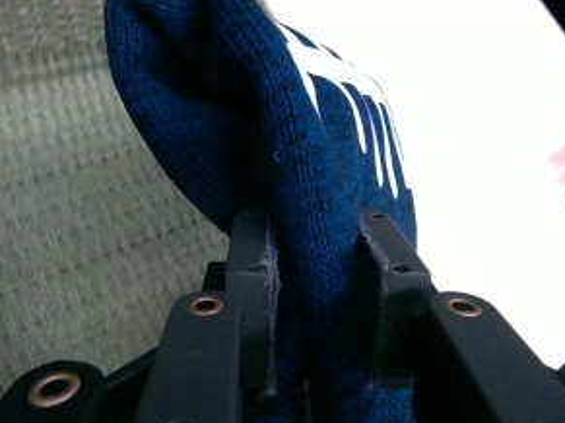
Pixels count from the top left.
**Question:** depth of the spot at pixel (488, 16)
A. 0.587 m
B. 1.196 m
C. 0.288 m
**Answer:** A

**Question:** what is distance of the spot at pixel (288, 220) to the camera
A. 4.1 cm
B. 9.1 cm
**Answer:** B

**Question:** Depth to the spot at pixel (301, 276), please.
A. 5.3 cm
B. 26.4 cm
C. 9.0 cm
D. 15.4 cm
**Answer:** C

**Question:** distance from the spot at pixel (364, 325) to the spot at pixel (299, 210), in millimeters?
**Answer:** 27 mm

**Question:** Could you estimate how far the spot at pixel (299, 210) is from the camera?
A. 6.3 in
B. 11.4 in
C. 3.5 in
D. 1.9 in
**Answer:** C

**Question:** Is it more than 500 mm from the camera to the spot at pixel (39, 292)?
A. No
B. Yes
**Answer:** A

